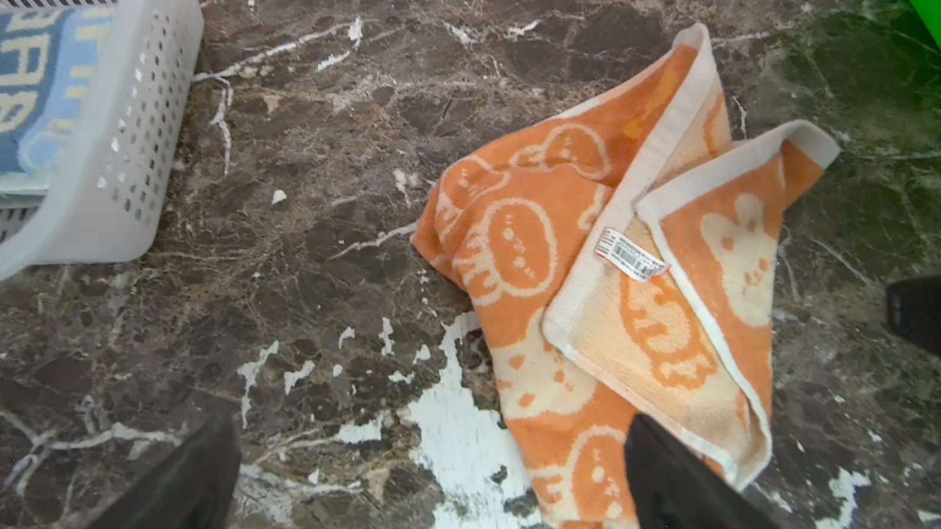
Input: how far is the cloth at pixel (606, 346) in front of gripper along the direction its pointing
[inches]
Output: 3.8 inches
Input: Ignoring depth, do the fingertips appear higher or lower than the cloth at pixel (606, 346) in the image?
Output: lower
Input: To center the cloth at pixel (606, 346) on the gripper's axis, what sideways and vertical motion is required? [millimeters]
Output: right: 98 millimeters, then down: 69 millimeters
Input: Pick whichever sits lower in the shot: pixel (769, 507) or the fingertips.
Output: pixel (769, 507)
